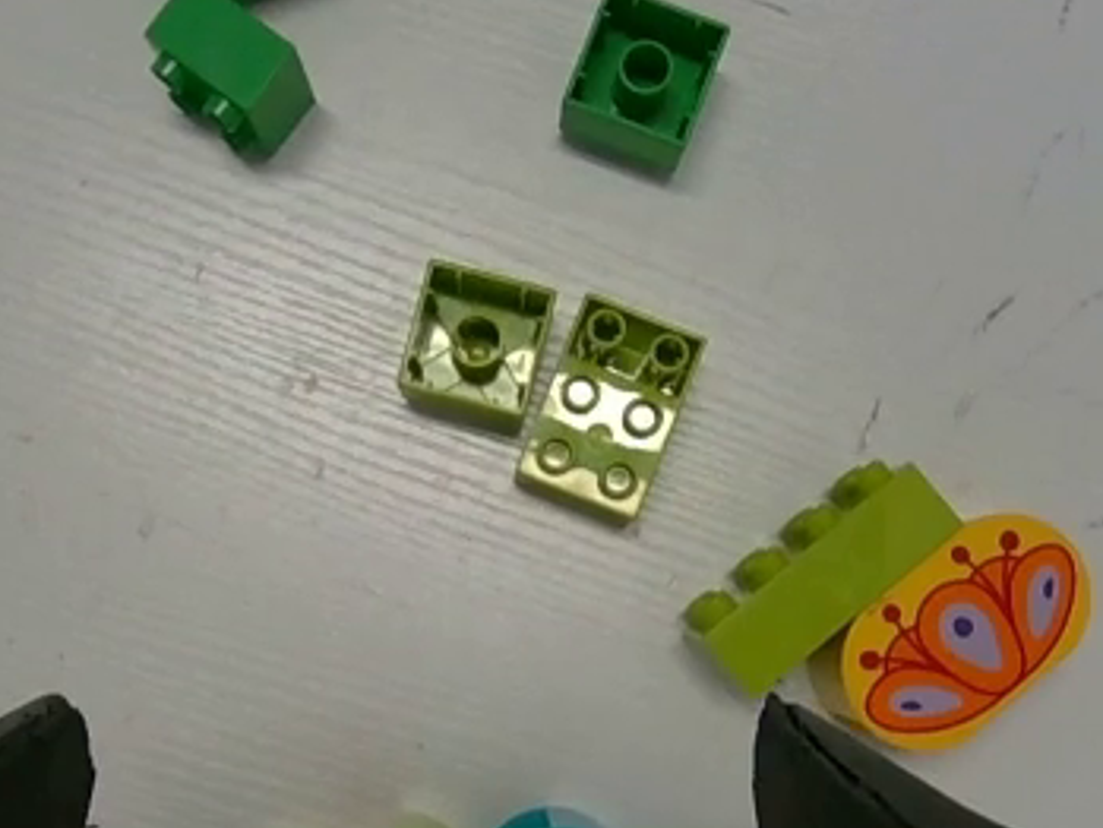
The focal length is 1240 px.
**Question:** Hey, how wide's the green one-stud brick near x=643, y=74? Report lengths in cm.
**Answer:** 3.3 cm

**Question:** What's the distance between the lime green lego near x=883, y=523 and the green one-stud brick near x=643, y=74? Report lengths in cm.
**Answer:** 12.5 cm

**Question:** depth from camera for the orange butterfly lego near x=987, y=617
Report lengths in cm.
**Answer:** 28.4 cm

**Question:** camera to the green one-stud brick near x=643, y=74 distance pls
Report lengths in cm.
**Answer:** 30.3 cm

